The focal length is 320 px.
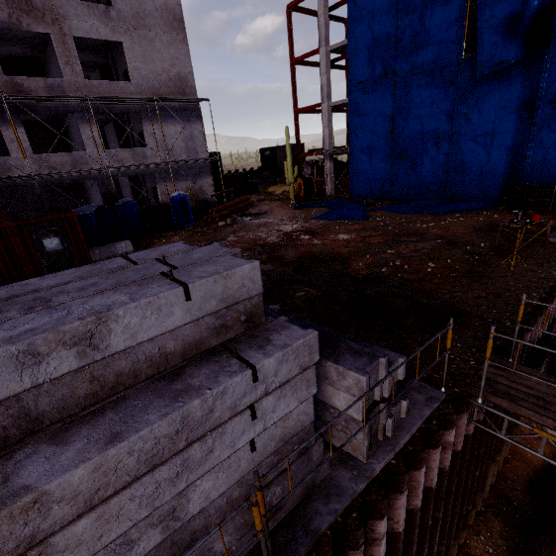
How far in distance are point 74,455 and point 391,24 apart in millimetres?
26668

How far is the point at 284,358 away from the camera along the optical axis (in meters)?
3.15

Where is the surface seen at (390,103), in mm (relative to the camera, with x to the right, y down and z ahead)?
(7702, -11886, 22092)

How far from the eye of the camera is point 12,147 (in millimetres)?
18766

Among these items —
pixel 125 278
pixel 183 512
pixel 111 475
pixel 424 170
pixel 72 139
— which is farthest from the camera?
pixel 72 139

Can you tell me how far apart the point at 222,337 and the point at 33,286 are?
6.88 feet

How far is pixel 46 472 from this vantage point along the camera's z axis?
2076 millimetres

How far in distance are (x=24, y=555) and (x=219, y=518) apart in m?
1.61

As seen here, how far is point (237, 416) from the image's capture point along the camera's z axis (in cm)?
287

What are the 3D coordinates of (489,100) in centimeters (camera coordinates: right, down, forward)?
(1172, -979, 1784)

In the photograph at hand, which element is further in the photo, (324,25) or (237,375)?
(324,25)

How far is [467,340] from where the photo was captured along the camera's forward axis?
267 inches

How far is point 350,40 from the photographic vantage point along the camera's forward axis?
23.0 metres

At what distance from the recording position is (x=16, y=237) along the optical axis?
13.4 metres

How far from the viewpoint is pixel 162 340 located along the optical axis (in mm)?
2933

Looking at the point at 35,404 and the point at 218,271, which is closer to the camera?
the point at 35,404

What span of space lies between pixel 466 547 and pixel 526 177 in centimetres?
1800

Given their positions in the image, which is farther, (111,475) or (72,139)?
(72,139)

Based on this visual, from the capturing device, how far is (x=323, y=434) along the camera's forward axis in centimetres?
473

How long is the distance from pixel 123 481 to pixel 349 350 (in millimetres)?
2944

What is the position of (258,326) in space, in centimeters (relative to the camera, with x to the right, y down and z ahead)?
(-22, 57, 362)

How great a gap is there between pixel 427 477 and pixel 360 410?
2.31 m

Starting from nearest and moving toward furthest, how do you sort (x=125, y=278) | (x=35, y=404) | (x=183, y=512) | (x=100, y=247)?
(x=35, y=404) → (x=183, y=512) → (x=125, y=278) → (x=100, y=247)
